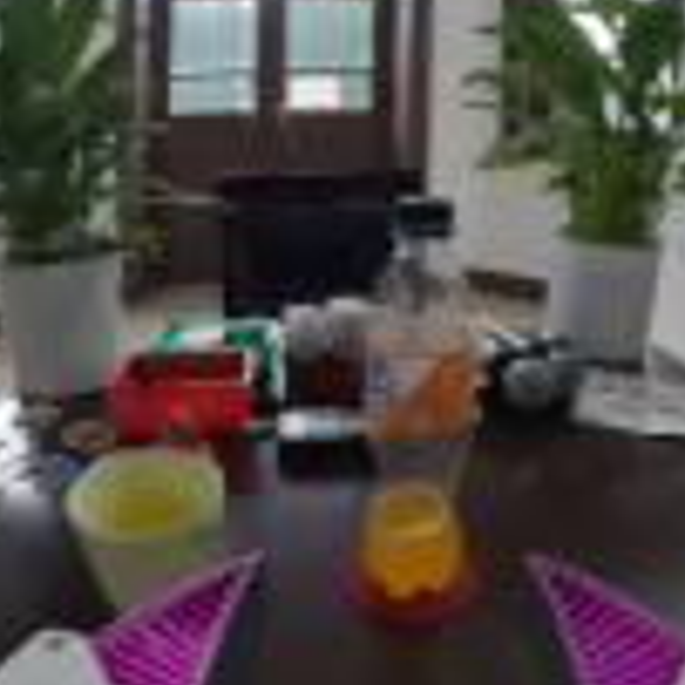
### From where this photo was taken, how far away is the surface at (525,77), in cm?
I'd estimate 78.0 cm.

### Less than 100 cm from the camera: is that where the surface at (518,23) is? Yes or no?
yes

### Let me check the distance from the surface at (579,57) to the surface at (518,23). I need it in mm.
I'd say 89 mm.

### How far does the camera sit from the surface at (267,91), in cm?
Roughly 373.9 cm from the viewpoint.

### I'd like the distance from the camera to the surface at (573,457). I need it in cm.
Maybe 52.5 cm.

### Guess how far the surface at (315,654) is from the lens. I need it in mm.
Its depth is about 319 mm.

